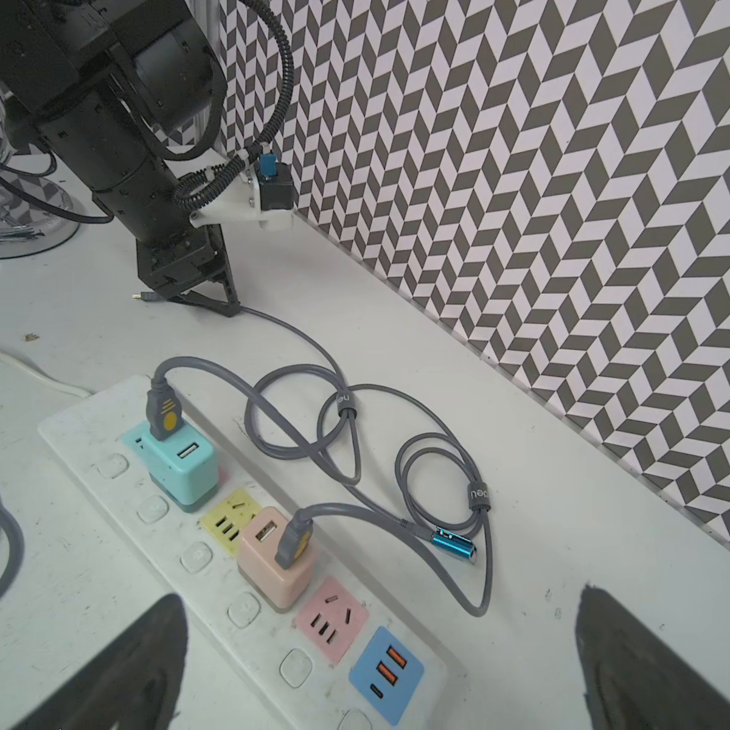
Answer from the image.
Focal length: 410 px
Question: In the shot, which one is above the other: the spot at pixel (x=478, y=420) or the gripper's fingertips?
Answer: the spot at pixel (x=478, y=420)

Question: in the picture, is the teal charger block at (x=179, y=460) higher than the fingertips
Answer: yes

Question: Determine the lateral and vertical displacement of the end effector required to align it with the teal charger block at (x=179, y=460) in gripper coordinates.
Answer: left: 10.7 cm, down: 6.0 cm

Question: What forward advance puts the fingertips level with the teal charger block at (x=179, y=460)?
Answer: 13.2 cm

